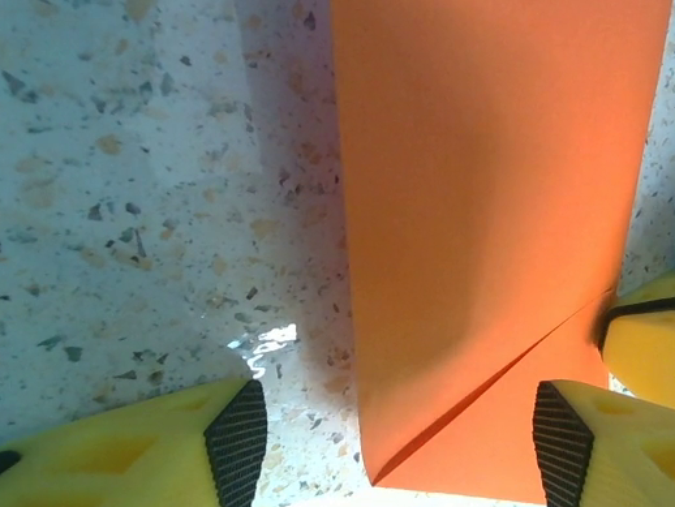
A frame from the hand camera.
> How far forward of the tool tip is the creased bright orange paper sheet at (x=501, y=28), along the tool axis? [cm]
3.7 cm
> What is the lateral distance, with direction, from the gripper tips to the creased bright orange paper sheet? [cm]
right 1.9 cm
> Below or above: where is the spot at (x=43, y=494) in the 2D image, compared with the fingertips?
below
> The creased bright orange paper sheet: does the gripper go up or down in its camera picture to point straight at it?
up
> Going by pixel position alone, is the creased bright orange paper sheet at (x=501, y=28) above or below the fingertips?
above
